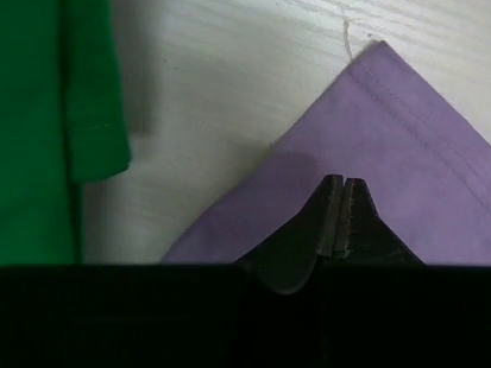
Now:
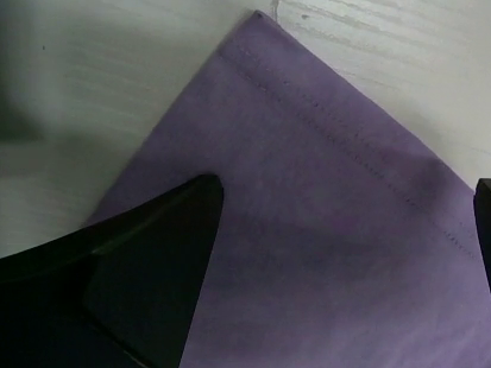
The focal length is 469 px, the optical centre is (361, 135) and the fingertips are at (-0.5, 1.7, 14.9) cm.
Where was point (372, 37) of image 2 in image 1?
[425, 52]
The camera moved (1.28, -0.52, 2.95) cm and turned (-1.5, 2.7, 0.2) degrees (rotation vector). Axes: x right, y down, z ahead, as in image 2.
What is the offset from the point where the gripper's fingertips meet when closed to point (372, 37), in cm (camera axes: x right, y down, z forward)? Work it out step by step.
Match in image 1: (425, 52)
Lens distortion: small
Without the rotation = (425, 52) rotated by (1.5, -2.7, -0.2) degrees = (403, 40)
Shift in x = 403 - 372 = 31 px
Pixels from centre = 403 - 361 = 42 px
Depth = (focal length * move right - pixels from centre * move ahead) / shift = (469 * 1.28 - 42 * 2.95) / 31 = (600.32 - 123.9) / 31 = 476.42 / 31 = 15.4 cm
Right of the camera = (x - centre x) * depth / focal length = (372 - 361) * 15.4 / 469 = 0.4 cm
Down from the camera = (y - centre y) * depth / focal length = (37 - 135) * 15.4 / 469 = -3.2 cm
Offset = (right, down, depth) - fingertips = (0.4, -3.2, 15.4) - (-0.5, 1.7, 14.9) = (0.9, -4.9, 0.5) cm
Between the fingers? no
